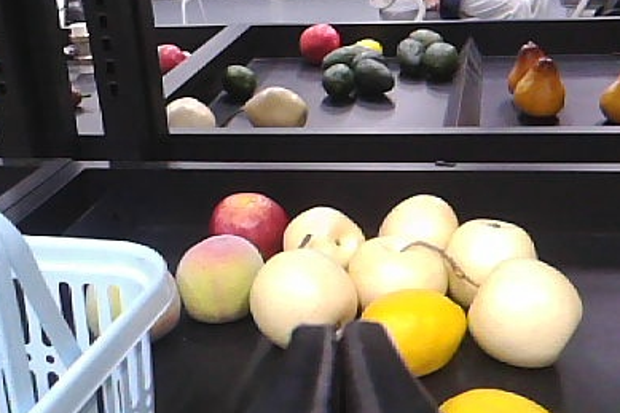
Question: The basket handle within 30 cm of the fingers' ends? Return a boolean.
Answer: True

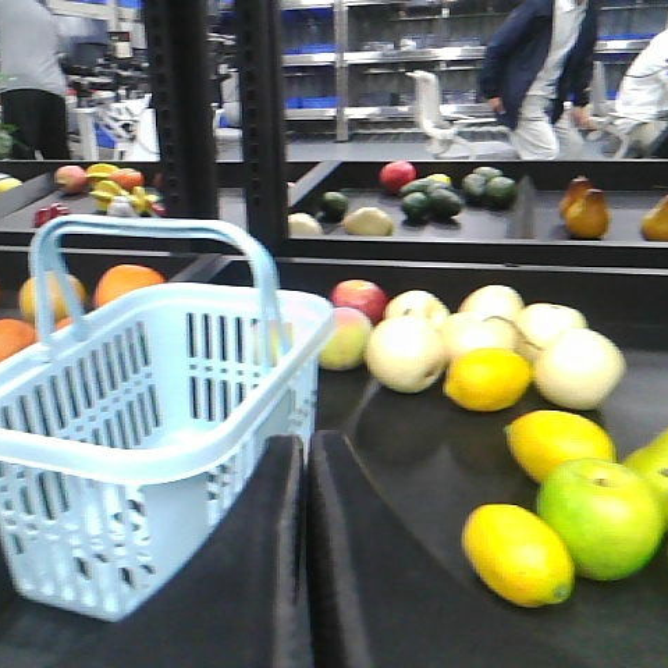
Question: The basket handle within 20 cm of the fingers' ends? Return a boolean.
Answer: False

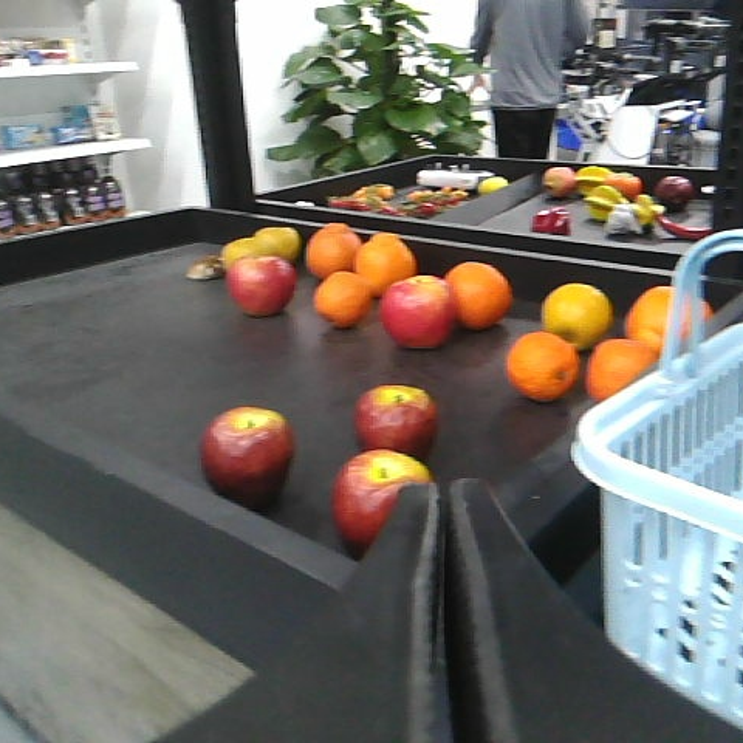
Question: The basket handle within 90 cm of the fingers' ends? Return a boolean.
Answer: True

